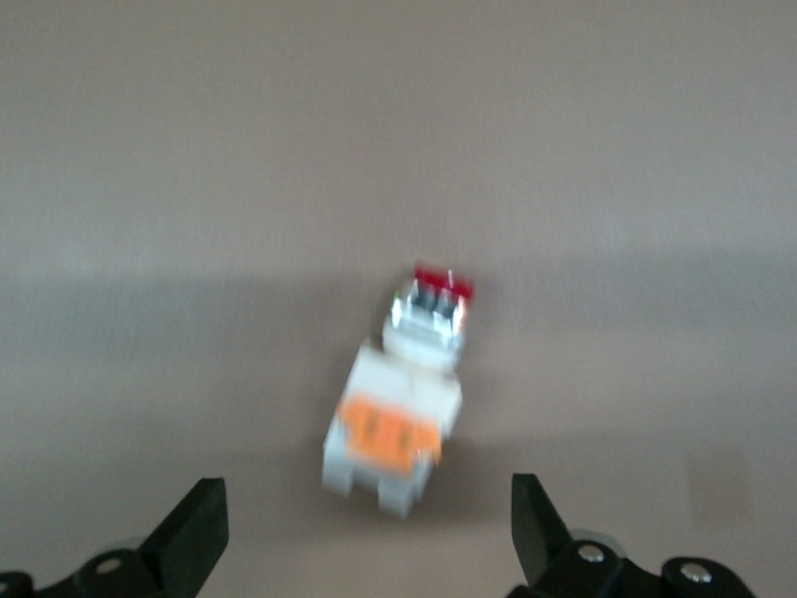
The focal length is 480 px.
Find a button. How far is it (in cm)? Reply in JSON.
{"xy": [399, 398], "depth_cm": 16.7}
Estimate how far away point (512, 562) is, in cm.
18.6
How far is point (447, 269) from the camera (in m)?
0.183
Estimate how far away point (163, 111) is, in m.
0.180
